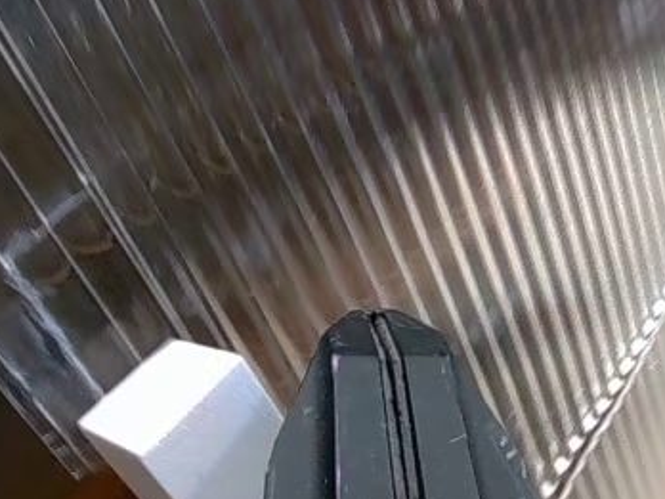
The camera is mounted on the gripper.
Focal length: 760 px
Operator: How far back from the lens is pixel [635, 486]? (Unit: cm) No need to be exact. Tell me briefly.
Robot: The range from the camera to pixel [635, 486] is 20 centimeters.
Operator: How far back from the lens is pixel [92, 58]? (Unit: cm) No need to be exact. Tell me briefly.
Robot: The range from the camera to pixel [92, 58] is 10 centimeters.
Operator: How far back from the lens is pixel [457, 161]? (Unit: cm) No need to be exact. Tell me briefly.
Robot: The range from the camera to pixel [457, 161] is 15 centimeters.
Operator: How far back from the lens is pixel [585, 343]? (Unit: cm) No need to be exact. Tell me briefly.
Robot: The range from the camera to pixel [585, 343] is 18 centimeters.
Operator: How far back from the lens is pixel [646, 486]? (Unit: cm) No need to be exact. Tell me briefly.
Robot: The range from the camera to pixel [646, 486] is 21 centimeters.
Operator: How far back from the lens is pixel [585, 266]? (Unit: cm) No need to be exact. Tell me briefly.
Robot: The range from the camera to pixel [585, 266] is 18 centimeters.
